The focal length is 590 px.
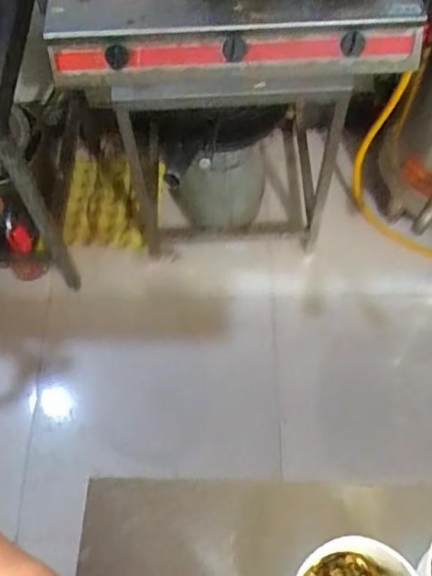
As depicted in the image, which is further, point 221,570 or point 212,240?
point 212,240

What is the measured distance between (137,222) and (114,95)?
21.94 inches

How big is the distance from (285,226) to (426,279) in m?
0.419

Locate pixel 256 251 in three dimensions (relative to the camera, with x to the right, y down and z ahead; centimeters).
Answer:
(11.4, -10.3, 166.3)

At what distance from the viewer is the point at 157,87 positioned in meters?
1.195

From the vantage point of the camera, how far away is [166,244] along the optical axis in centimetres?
166.5

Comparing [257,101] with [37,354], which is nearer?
[257,101]

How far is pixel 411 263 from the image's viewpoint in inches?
64.45

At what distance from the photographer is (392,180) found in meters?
1.584

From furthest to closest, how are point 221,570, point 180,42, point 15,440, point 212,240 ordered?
point 212,240
point 15,440
point 180,42
point 221,570

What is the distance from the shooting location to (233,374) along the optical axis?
1.553 m

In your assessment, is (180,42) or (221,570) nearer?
(221,570)

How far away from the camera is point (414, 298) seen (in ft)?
5.293

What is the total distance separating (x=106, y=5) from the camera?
1.118 meters

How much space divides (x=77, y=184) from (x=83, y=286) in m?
0.298

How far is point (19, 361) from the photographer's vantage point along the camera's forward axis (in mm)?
1516

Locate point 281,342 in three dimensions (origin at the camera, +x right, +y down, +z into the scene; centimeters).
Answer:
(17.6, 14.5, 158.7)

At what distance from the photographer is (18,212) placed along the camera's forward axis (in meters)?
1.396

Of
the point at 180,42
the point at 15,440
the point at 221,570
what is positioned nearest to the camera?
the point at 221,570

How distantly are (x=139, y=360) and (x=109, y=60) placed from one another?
0.732m

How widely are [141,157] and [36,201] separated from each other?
59.4cm

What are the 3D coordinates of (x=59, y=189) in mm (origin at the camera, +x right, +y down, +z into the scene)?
(-413, -262, 1583)

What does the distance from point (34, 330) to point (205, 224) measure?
60.8 centimetres
